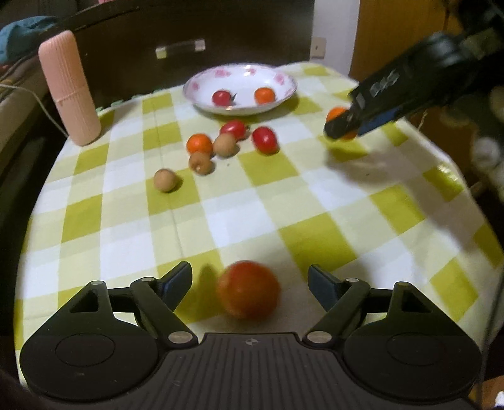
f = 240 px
Which has more distance from the camera: the cherry tomato near (223, 98) or the small orange near (198, 143)?

The cherry tomato.

How far apart are the small orange near (198, 143) and the tall pink ribbed cylinder near (77, 121) in real space, point to point, in millimeters? Roughly is fine. Spell it out.

Two hundred nine millimetres.

How wide is the red tomato near (265, 141), for grasping purposes, in millimeters? Roughly is fine. Spell it out.

Twenty-seven millimetres.

